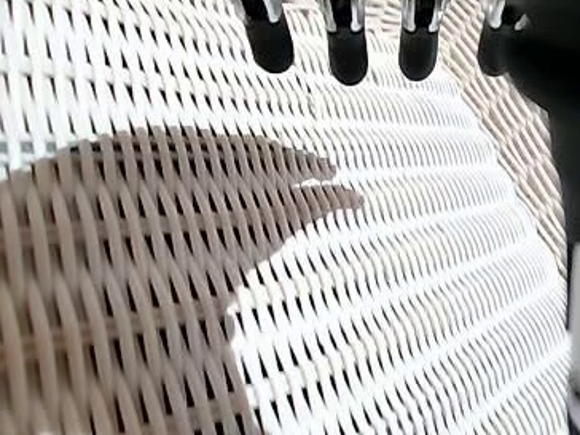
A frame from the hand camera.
pixel (542, 282) distance from pixel (131, 3) (centimetres) ... 22
pixel (579, 431) vs pixel (542, 282) farther ... pixel (542, 282)
pixel (502, 109) observed depth (centimetres) ... 28
pixel (220, 134) distance from pixel (418, 279) (centimetres) ... 9
Euclidean pixel (70, 196)–pixel (502, 109) (centimetres) ... 24
pixel (418, 279) depth value (centimetres) ... 20
